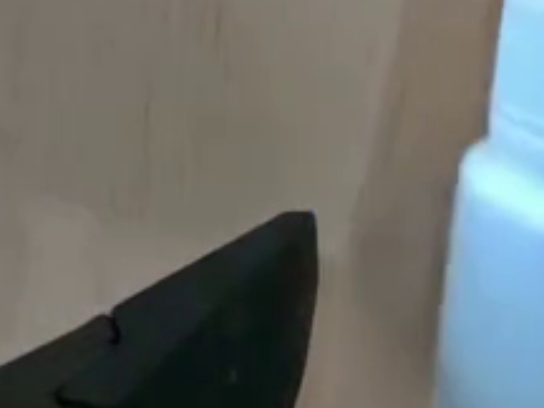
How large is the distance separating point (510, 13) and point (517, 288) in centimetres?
3.0

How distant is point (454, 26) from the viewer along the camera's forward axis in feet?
0.369

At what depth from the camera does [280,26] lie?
11.7 centimetres

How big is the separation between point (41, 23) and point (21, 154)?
2.0cm

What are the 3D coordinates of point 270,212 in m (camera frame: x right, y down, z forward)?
(0.000, 0.001, 0.128)

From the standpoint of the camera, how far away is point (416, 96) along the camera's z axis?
0.117 m

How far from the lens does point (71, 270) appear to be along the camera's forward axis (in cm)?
13.7

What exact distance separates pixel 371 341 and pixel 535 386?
0.048m

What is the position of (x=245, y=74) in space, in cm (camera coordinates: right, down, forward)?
(-0.3, -1.9, 12.1)

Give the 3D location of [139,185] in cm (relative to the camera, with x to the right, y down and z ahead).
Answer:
(-1.8, -0.3, 13.0)

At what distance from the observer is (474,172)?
8.9 centimetres

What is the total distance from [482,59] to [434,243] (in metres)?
0.030

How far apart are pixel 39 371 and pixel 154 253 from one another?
0.061 meters

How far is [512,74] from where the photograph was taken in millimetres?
85

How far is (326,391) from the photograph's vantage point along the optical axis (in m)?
0.137

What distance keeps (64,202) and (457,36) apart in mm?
63

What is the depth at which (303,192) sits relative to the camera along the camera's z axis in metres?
0.126

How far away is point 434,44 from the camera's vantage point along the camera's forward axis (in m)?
0.114
